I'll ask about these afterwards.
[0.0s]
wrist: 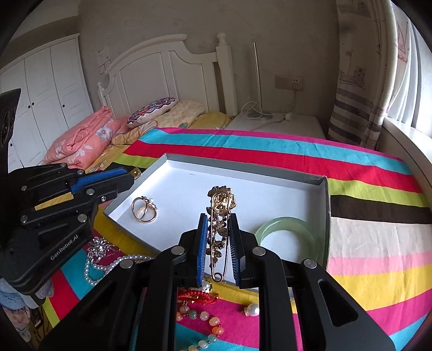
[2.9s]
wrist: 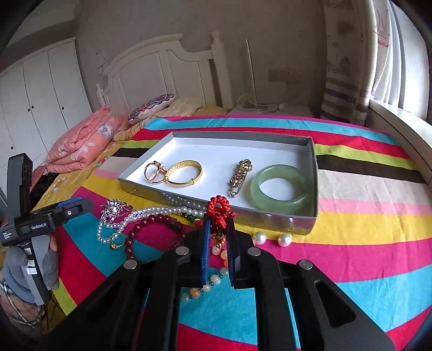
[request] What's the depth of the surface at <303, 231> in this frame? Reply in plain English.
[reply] 14.8 cm.
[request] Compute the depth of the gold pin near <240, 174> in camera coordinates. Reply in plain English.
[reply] The camera is 23.8 cm from the gold pin near <240, 174>.
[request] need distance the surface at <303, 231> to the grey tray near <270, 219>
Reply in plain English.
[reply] The distance is about 3.9 cm.
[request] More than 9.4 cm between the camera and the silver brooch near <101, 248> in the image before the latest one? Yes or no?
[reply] yes
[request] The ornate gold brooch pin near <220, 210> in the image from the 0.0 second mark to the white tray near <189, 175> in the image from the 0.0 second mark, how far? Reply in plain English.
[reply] My estimate is 18.8 cm.
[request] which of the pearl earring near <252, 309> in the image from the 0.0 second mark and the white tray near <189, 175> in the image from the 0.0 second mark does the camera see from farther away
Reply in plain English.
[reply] The white tray is the farther one.
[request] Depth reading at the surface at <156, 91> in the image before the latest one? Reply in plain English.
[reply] Its depth is about 116.1 cm.
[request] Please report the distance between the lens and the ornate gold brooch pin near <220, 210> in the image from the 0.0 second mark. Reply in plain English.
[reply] I'd estimate 12.0 cm.
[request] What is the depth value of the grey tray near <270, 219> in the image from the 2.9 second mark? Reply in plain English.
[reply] 15.4 cm, roughly.
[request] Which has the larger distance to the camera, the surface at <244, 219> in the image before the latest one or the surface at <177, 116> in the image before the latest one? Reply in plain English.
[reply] The surface at <177, 116> in the image before the latest one is the more distant one.
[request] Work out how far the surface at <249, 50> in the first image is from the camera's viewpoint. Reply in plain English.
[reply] Depth: 78.6 cm.
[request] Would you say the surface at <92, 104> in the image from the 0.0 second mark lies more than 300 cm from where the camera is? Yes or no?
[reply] no
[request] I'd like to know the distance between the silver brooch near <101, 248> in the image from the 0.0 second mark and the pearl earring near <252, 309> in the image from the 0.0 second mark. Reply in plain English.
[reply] Roughly 21.0 cm.
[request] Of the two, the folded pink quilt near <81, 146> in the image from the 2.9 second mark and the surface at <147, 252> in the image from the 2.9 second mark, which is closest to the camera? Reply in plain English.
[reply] It looks like the surface at <147, 252> in the image from the 2.9 second mark is nearer.
